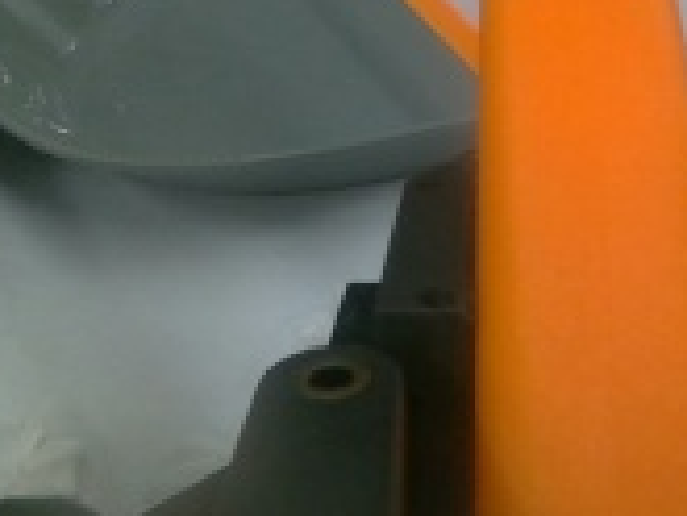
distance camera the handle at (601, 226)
72 mm.
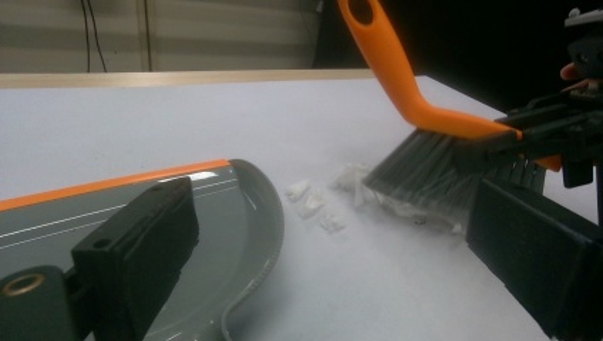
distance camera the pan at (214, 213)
222 mm.
